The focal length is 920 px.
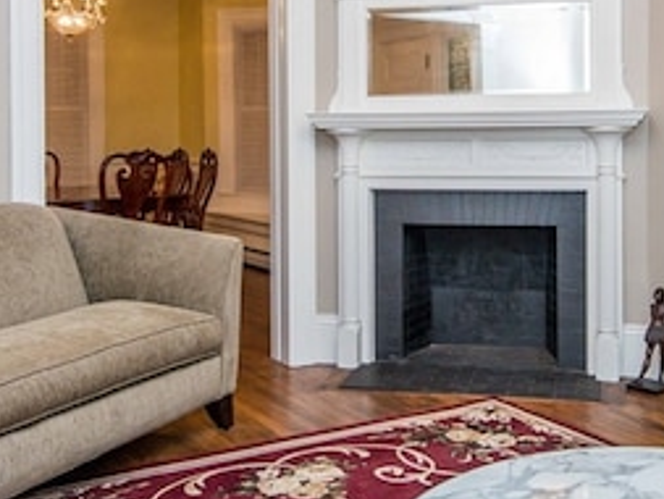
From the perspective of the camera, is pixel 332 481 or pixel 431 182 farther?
pixel 431 182

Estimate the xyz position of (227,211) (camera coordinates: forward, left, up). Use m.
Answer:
(8.06, 0.89, 0.35)

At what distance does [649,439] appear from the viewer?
129 inches

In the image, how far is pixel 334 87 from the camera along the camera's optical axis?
4.30 m

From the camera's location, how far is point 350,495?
283cm

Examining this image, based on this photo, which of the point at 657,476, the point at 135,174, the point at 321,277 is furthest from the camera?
the point at 135,174

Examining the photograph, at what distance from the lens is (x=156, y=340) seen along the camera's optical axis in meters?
3.05

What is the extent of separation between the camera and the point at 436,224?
4.30 m

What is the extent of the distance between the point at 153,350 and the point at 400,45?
1.94 meters

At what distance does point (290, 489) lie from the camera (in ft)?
9.48

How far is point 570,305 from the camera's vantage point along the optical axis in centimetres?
410

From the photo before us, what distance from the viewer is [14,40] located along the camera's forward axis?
364cm

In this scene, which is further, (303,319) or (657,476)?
(303,319)

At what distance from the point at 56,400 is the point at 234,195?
17.9 ft

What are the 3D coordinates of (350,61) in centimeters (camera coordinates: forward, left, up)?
(425, -9, 89)

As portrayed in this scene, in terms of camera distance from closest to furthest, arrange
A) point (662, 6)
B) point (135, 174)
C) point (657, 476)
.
point (657, 476)
point (662, 6)
point (135, 174)

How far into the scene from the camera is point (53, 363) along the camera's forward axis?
8.91ft

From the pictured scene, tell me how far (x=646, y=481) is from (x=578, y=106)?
100.0 inches

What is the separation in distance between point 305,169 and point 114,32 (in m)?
4.53

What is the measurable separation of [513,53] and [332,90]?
0.87 m

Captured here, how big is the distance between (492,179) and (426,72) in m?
0.59

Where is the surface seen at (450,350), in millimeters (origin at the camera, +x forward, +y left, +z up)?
(4526, -584, -481)

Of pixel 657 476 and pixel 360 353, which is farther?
pixel 360 353
